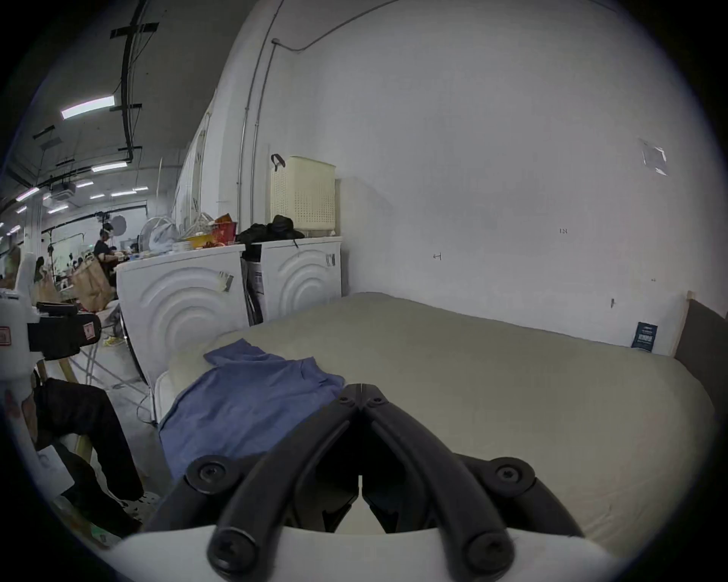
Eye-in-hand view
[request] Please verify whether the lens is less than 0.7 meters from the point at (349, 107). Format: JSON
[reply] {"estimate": false}
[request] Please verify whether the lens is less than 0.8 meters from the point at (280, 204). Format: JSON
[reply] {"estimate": false}
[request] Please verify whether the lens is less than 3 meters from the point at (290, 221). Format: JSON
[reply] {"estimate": true}
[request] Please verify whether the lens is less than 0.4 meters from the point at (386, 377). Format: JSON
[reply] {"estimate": false}
